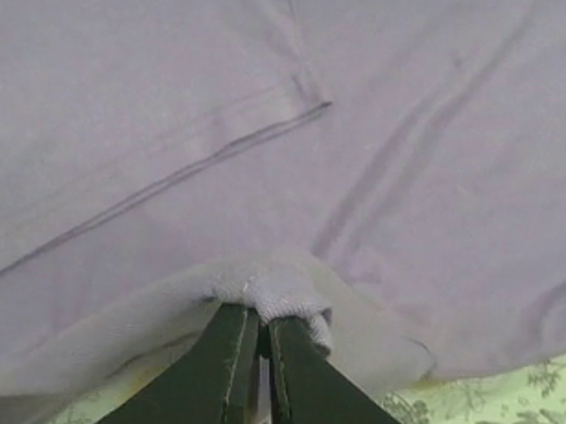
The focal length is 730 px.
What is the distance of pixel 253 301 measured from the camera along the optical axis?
0.450ft

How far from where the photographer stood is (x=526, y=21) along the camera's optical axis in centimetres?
44.2

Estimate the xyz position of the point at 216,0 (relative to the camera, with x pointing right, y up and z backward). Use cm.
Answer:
(-3.4, 10.7, -36.9)

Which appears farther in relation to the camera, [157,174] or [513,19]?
[513,19]

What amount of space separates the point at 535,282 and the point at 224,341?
348mm

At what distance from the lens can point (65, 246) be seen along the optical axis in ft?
1.090

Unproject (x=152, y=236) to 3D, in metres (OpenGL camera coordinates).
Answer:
(-0.063, -0.012, -0.348)

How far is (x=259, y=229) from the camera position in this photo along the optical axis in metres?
0.366

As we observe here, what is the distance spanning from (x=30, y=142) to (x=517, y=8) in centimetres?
29.4

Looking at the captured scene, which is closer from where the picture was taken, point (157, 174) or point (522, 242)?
point (157, 174)

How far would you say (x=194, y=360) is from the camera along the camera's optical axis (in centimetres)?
10.5

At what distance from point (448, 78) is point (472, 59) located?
2.1cm

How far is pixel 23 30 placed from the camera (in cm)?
33.4

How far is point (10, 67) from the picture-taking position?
1.084ft

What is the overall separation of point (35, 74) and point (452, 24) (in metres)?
0.234

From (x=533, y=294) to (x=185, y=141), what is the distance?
0.726 ft

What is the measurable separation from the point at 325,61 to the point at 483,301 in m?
0.161

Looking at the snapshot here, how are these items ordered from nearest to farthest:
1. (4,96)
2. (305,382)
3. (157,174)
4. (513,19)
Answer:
(305,382) → (4,96) → (157,174) → (513,19)

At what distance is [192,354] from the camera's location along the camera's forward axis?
0.108 m

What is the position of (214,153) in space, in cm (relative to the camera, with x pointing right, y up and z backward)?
(-3.4, 2.9, -36.3)

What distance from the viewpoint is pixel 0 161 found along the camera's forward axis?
0.325 metres

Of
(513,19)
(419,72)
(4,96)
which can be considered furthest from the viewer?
(513,19)

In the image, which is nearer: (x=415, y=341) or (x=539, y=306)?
(x=415, y=341)
